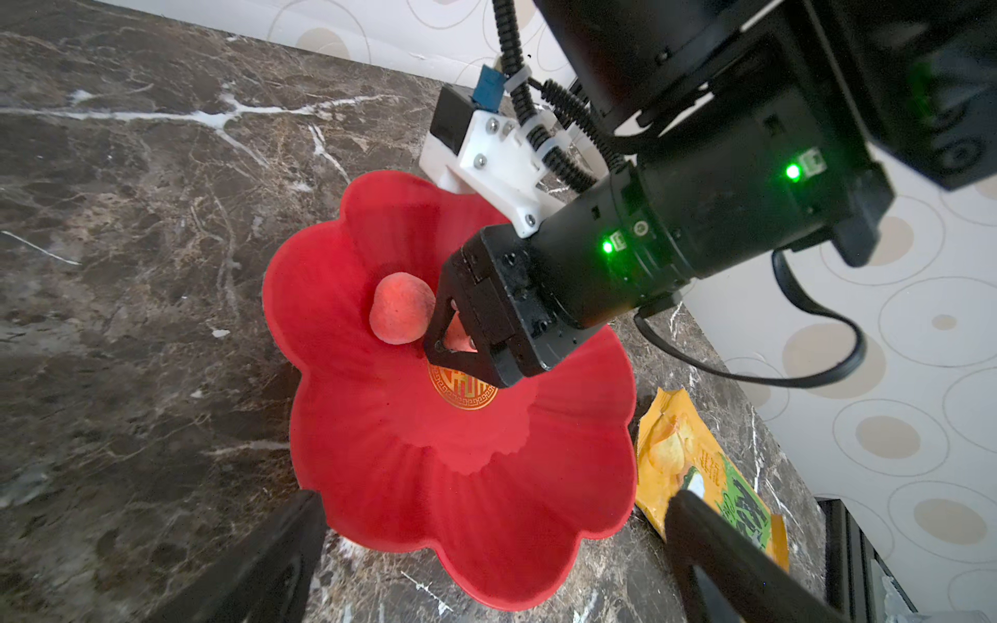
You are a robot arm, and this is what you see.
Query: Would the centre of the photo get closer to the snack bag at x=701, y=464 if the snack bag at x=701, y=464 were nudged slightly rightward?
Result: No.
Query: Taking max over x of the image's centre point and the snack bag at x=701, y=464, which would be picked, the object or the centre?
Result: The object.
